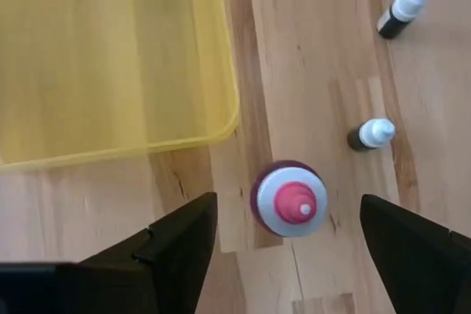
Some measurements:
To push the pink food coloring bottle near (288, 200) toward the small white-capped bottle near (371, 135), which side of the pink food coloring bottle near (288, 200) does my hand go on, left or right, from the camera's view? left
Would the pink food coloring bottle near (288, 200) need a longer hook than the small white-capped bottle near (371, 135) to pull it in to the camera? no
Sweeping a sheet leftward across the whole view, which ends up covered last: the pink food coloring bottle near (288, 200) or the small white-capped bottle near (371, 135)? the pink food coloring bottle
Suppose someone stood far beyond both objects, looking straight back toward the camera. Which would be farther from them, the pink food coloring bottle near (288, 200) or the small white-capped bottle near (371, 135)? the pink food coloring bottle
